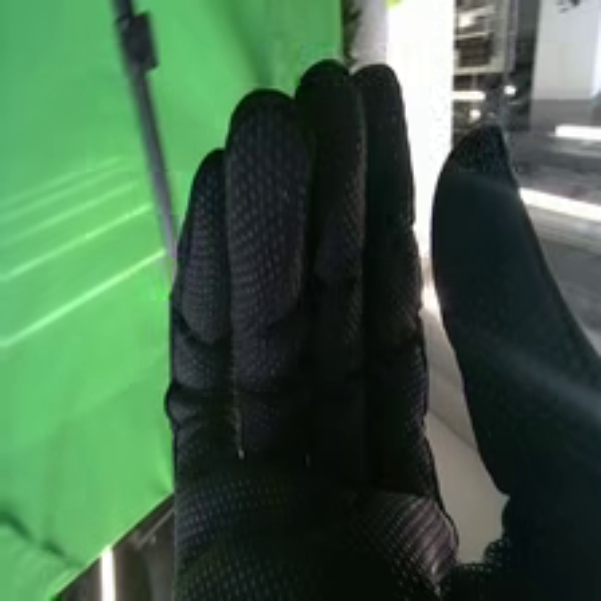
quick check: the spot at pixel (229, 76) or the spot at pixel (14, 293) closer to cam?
The spot at pixel (14, 293).

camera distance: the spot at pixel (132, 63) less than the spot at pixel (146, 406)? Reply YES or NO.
YES.

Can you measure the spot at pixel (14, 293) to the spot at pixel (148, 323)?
36.7 cm.

